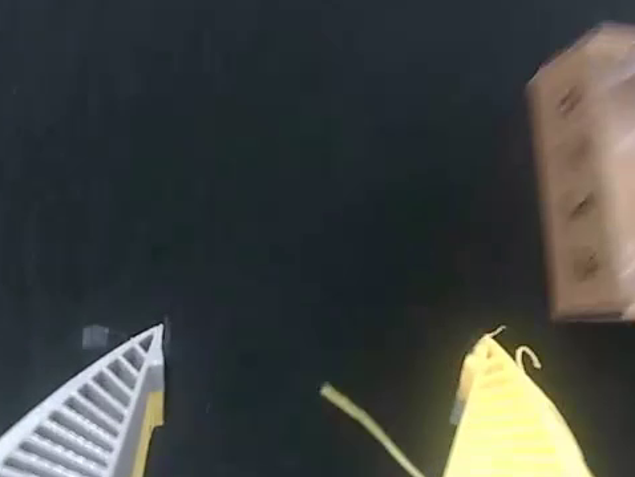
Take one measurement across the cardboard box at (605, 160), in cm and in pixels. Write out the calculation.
Physical size ~ 17.3 cm
Endpoints: (605, 25), (605, 318)
Apparent size = 318 - 25 = 293 px
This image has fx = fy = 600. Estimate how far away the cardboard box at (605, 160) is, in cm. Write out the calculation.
Distance from the camera = focal length * physical size / apparent size = 600 * 17.3 / 293 = 35.4 cm
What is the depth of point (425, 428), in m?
0.318
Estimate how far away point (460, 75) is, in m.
0.369
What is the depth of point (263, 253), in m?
0.322
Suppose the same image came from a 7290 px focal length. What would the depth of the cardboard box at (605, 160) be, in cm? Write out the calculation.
Distance from the camera = focal length * physical size / apparent size = 7290 * 17.3 / 293 = 430.4 cm
